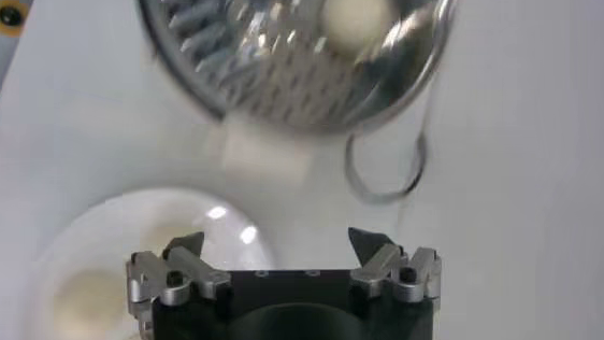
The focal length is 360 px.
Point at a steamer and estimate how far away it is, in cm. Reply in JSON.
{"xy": [271, 60], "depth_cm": 35.8}
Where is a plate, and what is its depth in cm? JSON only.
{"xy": [100, 243], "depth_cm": 43.0}
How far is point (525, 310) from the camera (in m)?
0.69
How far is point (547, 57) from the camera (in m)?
0.70
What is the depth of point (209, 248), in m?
0.48
